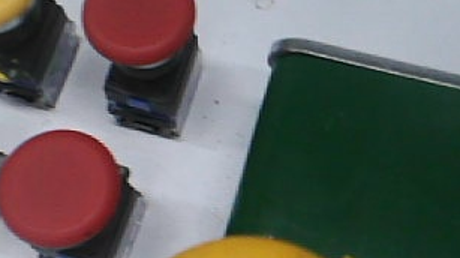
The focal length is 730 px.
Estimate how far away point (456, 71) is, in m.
0.32
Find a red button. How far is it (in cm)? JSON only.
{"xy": [140, 5], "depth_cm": 24.6}
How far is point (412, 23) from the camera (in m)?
0.33
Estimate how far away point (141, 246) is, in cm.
29.7
